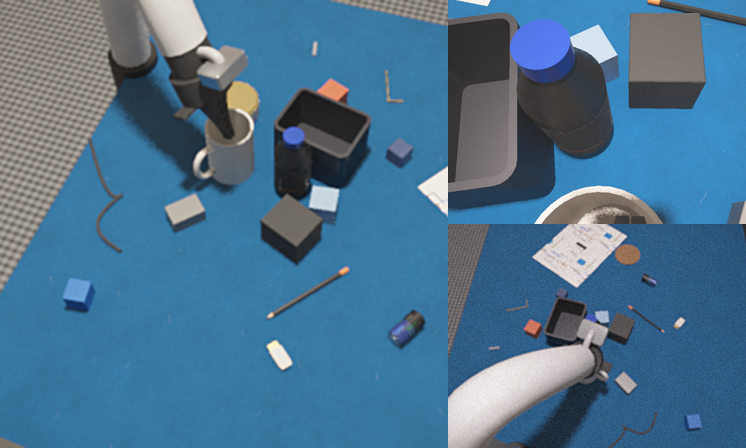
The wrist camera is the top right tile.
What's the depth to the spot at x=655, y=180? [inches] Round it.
9 in
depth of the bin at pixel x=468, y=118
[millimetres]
277 mm
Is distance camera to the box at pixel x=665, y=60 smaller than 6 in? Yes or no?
no
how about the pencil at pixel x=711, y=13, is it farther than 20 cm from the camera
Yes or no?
yes
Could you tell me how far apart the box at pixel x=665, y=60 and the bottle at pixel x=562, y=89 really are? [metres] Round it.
0.11 m
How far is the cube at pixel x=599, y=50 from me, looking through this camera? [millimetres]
247 mm
